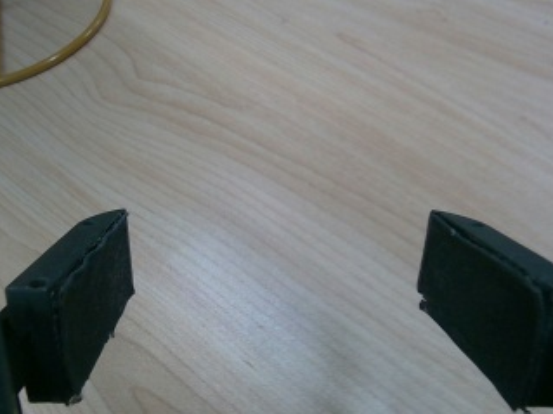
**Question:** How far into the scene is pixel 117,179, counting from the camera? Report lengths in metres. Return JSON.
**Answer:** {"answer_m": 0.179}

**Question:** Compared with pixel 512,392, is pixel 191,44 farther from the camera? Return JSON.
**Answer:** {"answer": true}

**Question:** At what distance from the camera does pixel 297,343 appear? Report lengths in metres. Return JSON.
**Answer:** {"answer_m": 0.148}

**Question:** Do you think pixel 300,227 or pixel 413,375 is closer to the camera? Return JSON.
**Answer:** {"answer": "pixel 413,375"}

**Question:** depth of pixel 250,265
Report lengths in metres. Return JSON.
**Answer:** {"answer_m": 0.162}

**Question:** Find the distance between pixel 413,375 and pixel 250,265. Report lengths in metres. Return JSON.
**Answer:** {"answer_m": 0.075}

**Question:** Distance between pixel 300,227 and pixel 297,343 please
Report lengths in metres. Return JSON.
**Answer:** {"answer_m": 0.051}

